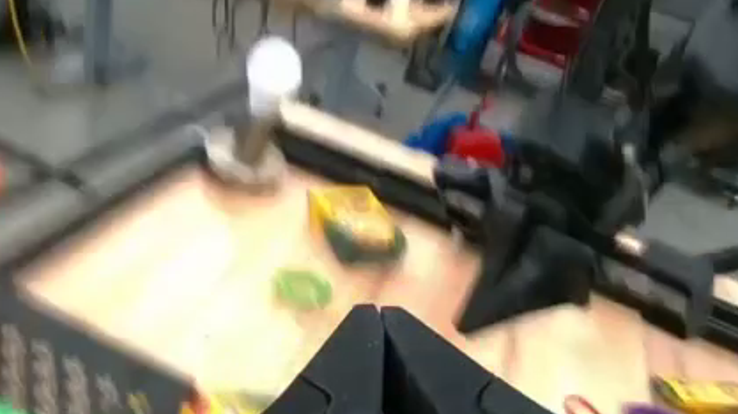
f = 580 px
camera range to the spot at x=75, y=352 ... 23 centimetres
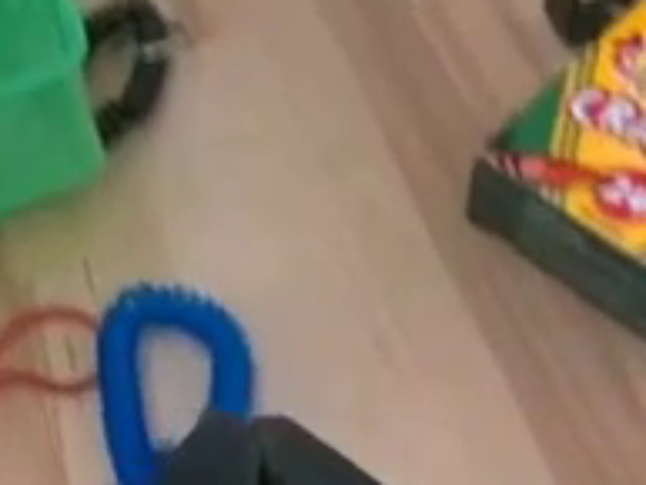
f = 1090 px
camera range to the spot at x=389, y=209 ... 30 centimetres
